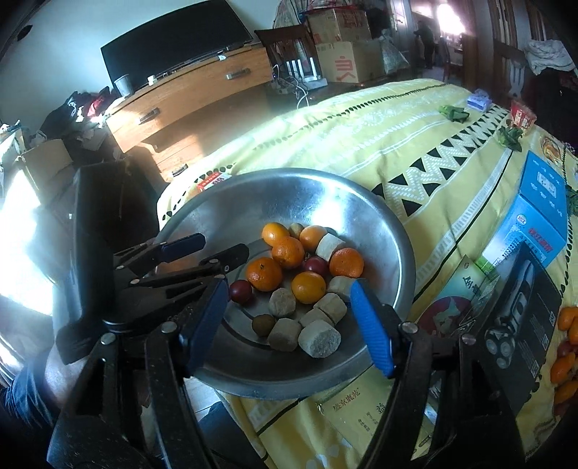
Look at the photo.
Input: Are the camera and the steel bowl at (394,231) more than 0.12 m apart?
Output: yes
Input: In terms of distance to the camera, which is greater: the spot at (314,128) or the spot at (305,98)?
Output: Out of the spot at (314,128) and the spot at (305,98), the one further from the camera is the spot at (305,98).
Input: If I'm looking through this camera, how far away is the spot at (353,270)?
Output: The range from the camera to the spot at (353,270) is 0.244 m.
Input: Please estimate how far the steel bowl at (394,231) lies from the spot at (314,128).
Output: The steel bowl at (394,231) and the spot at (314,128) are 0.418 m apart.
Input: Who's farther from the camera here, the spot at (447,134) or the spot at (257,224)?
Output: Of the spot at (447,134) and the spot at (257,224), the one farther from the camera is the spot at (447,134).
Input: Depth reading at the spot at (390,212)?
Output: As far as I can tell, the spot at (390,212) is 0.238 m from the camera.
Input: how far apart the spot at (390,212) and the spot at (447,134)
Output: The straight-line distance between the spot at (390,212) and the spot at (447,134) is 0.437 m.
Input: Quick one: depth of the spot at (462,218)?
Output: Relative to the camera, the spot at (462,218) sits at a depth of 0.274 m.
